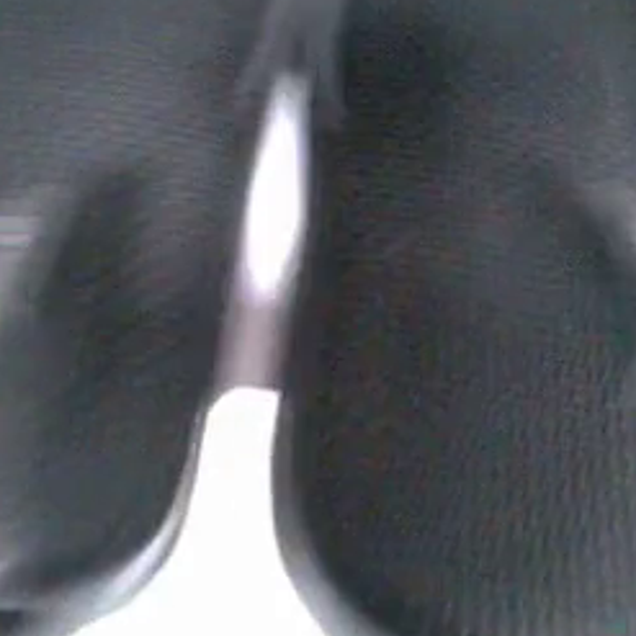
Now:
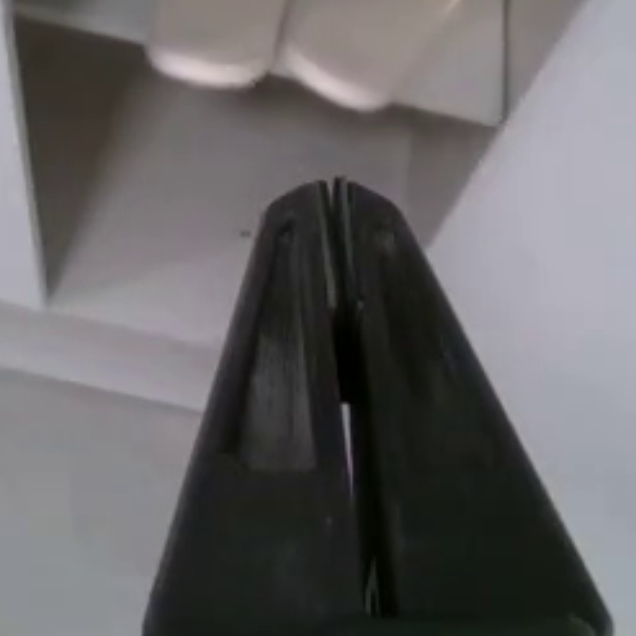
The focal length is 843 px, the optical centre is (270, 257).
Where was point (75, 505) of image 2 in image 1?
out of view
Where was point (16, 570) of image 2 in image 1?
out of view
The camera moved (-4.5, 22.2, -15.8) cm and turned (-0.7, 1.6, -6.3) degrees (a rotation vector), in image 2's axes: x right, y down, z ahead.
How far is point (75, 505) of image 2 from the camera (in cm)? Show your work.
Match in image 1: out of view, so can't triangulate
Depth ≈ 73.5 cm
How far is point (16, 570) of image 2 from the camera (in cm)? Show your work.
Match in image 1: out of view, so can't triangulate
Depth ≈ 70.6 cm
